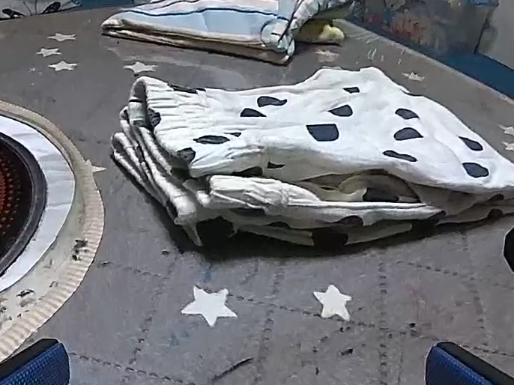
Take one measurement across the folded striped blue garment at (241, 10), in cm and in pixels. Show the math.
Physical size ≈ 24.8 cm
Edges: (125, 9), (339, 11)
Apparent size = sqrt((339 - 125)^2 + (11 - 9)^2) = 214 px
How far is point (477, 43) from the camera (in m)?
1.848
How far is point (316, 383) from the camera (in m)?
0.226
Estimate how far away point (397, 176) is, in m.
0.300
